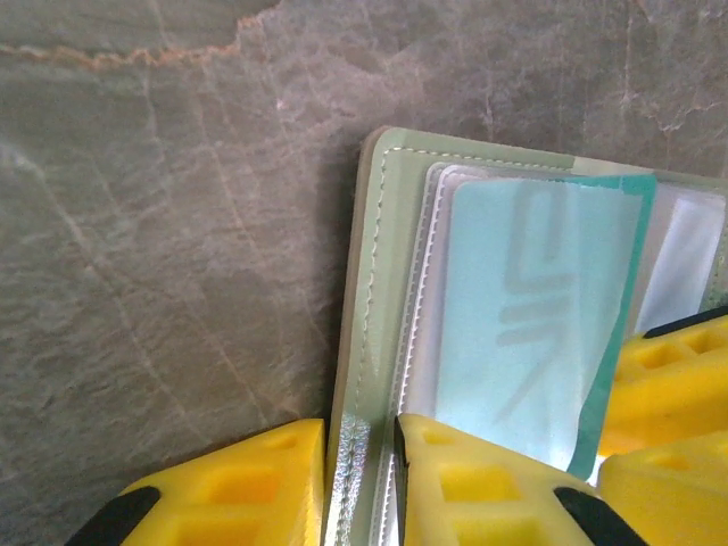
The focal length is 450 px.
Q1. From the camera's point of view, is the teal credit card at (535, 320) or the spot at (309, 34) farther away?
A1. teal credit card at (535, 320)

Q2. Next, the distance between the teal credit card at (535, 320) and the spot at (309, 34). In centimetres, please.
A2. 7.6

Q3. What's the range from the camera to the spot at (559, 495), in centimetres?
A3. 6.1

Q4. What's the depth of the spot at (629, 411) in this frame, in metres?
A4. 0.120

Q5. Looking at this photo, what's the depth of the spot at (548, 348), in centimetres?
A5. 10.9

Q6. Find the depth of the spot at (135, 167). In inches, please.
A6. 2.5

